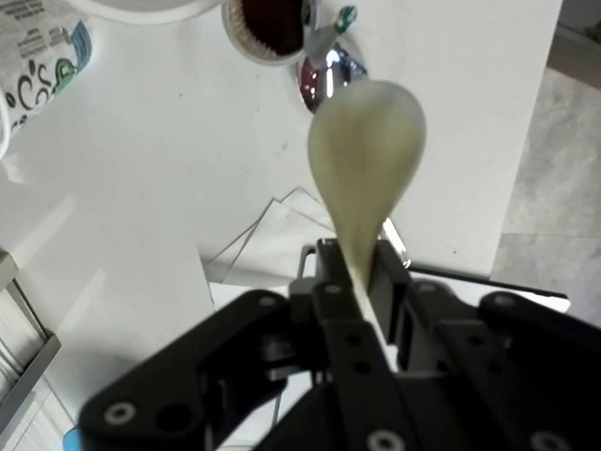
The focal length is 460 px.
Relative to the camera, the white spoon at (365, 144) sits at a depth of 6.0 in.
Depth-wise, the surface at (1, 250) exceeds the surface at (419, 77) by 5.5 in.
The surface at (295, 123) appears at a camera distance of 11.8 in.
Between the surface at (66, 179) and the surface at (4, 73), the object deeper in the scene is the surface at (66, 179).
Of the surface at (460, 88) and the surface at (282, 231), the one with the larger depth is the surface at (282, 231).
